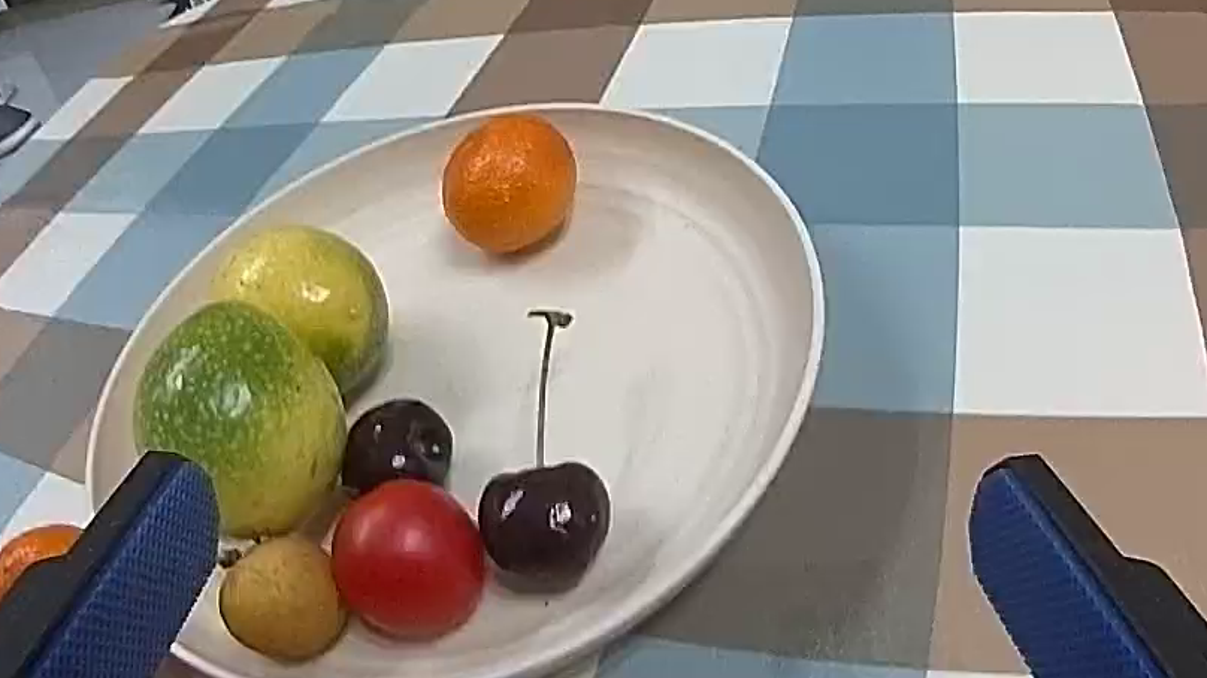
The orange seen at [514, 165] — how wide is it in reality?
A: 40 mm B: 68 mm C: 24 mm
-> A
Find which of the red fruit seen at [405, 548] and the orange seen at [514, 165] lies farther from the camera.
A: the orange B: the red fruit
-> A
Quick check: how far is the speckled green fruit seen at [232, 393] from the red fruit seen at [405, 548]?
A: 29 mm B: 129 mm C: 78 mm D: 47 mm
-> D
